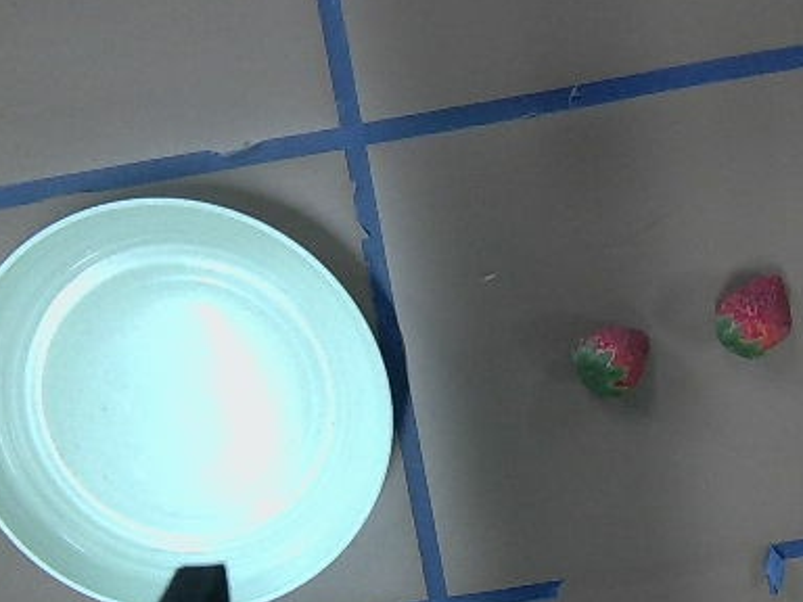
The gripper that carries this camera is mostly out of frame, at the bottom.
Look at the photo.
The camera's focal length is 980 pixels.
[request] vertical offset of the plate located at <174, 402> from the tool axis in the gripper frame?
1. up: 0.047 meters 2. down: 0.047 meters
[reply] 2. down: 0.047 meters
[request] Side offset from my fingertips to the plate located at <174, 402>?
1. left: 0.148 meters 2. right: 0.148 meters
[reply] 1. left: 0.148 meters
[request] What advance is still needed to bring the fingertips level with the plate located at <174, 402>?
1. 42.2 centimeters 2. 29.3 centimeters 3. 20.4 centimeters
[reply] 2. 29.3 centimeters
